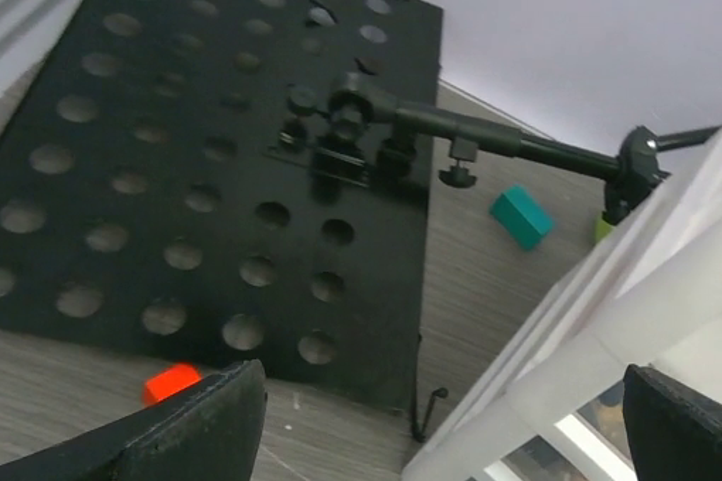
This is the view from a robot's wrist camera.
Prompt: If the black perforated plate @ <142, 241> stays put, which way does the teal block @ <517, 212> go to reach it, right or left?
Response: left

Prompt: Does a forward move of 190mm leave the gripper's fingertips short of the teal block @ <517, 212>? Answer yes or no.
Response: yes

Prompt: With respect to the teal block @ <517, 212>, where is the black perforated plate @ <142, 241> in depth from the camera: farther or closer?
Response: closer

